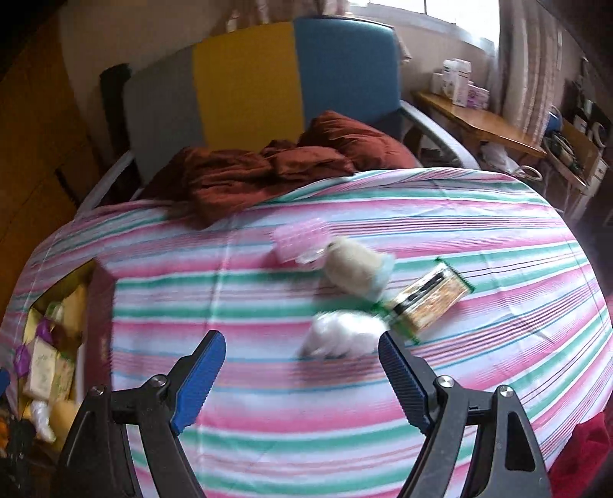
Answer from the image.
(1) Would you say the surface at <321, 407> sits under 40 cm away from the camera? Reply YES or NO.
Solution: YES.
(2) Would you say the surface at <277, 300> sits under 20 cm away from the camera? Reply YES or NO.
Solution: NO.
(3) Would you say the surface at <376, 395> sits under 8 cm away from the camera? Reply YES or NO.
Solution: NO.
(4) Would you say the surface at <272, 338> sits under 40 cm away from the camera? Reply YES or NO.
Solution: YES.
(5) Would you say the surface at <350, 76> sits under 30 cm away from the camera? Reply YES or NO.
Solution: NO.
